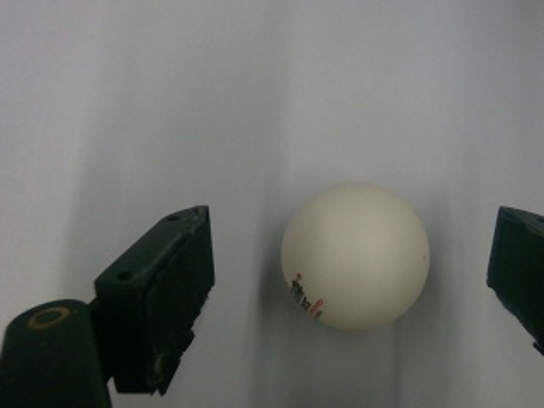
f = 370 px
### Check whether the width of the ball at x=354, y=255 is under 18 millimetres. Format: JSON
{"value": false}

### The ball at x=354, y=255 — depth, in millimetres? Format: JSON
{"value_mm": 91}

